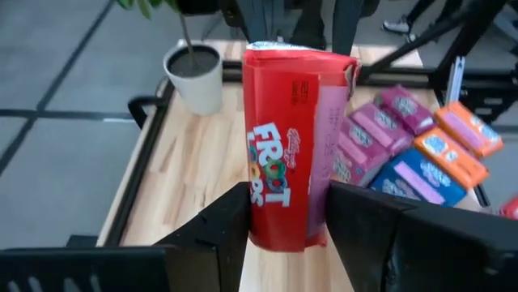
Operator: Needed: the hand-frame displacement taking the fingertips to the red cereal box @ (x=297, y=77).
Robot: right by 0.0 centimetres, up by 4.9 centimetres, back by 1.9 centimetres
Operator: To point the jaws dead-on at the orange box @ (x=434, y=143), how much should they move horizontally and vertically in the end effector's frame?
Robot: right by 18.1 centimetres, down by 3.7 centimetres
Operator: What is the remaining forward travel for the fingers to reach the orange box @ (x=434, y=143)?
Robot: 17.7 centimetres
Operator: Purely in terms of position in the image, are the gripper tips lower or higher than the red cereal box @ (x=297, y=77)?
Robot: lower
